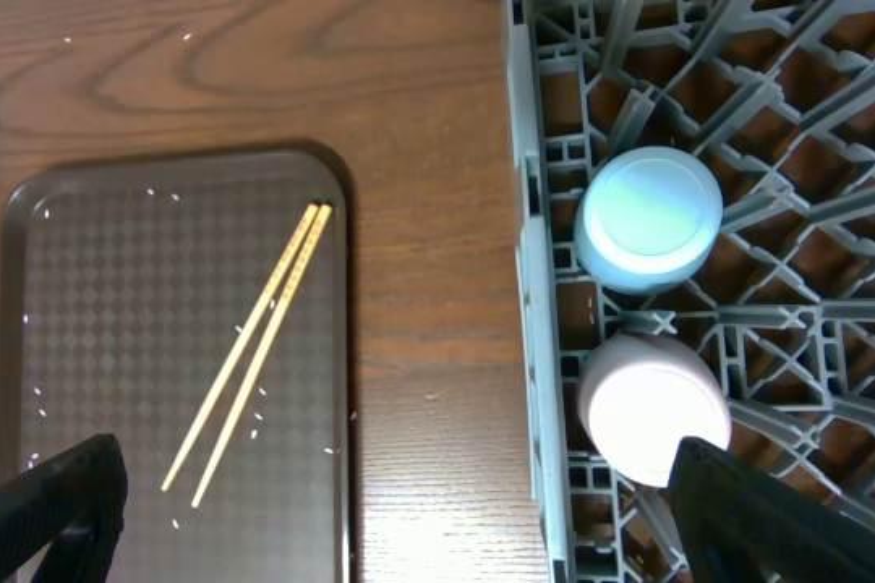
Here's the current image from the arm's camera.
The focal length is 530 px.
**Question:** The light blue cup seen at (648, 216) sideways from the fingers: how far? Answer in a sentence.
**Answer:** The arm's lateral step to align the jaws with the light blue cup seen at (648, 216) is 105mm to the right.

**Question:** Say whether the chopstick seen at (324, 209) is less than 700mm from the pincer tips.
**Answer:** Yes.

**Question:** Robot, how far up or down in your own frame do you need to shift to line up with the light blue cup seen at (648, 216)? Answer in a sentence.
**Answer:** In the eye-in-hand camera, the up/down gap between the gripper's aim and the light blue cup seen at (648, 216) is 5mm up.

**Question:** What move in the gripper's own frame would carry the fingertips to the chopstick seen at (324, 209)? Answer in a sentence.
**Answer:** The TCP reaches the chopstick seen at (324, 209) after a tool-frame translation of 59mm to the left, 32mm down and 289mm forward.

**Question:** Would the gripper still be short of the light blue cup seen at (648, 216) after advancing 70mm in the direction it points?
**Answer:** Yes.

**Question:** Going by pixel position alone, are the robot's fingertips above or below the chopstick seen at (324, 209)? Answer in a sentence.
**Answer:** The robot's fingertips appear below the chopstick seen at (324, 209) in the picture.

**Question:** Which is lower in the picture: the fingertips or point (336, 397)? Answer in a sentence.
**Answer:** The fingertips are lower in the picture.

